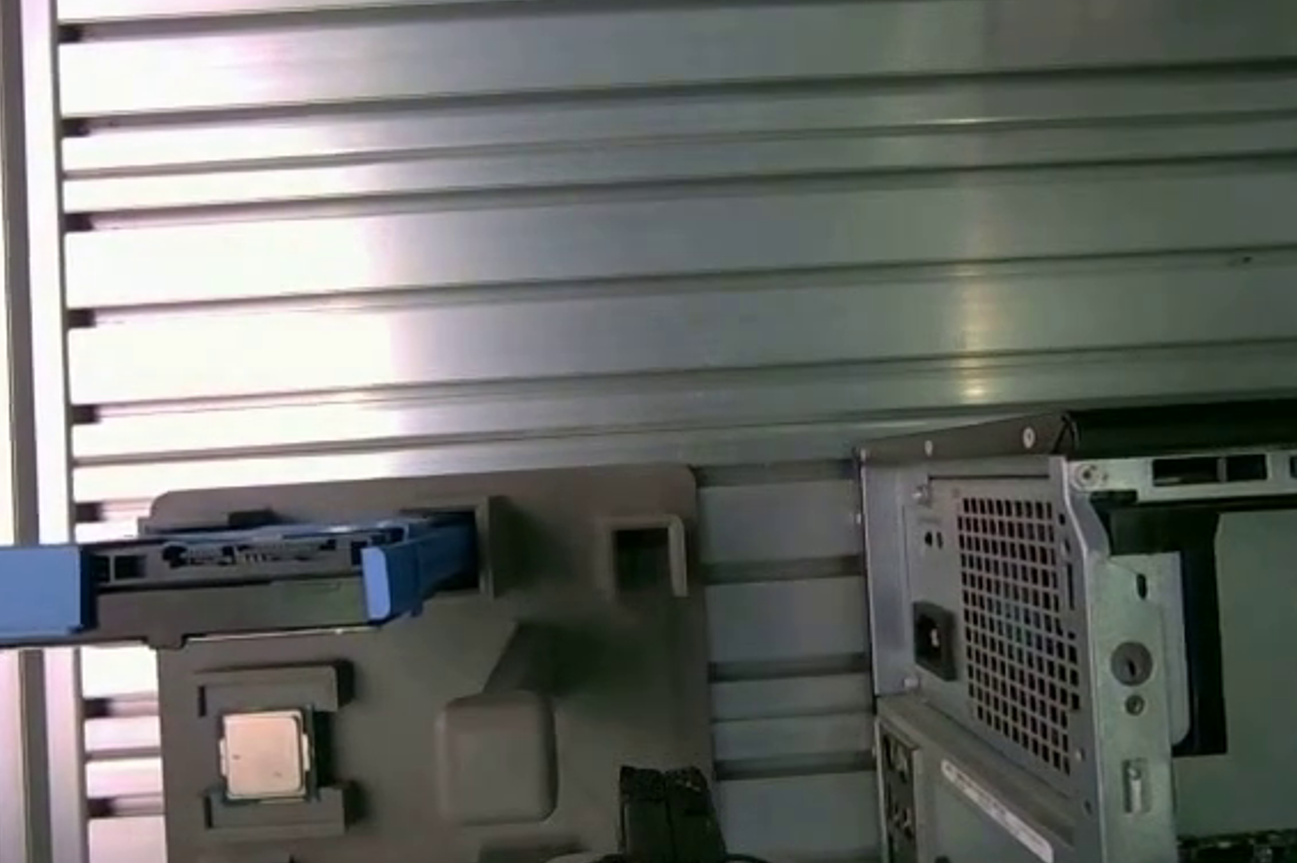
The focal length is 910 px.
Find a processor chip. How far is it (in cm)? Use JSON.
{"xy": [267, 744], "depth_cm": 34.4}
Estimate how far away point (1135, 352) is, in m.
0.38
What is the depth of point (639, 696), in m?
0.36
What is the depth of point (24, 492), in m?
0.37
